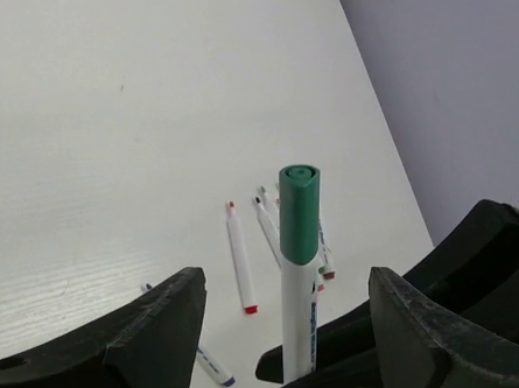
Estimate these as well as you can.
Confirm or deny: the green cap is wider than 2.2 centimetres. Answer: nope
